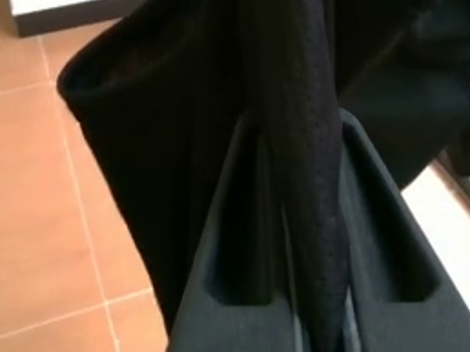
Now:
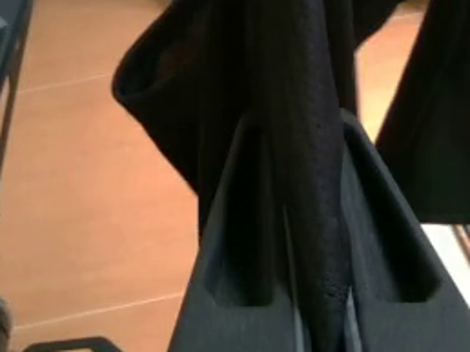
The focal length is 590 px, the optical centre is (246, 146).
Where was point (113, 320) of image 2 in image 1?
out of view
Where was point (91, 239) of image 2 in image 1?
out of view
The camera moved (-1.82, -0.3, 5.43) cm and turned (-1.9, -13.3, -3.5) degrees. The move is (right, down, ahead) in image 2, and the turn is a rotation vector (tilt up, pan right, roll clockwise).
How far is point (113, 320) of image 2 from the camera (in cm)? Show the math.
In image 1: out of view, so can't triangulate
Estimated depth: about 121.7 cm
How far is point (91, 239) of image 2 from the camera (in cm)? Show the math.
In image 1: out of view, so can't triangulate
Estimated depth: about 135.9 cm
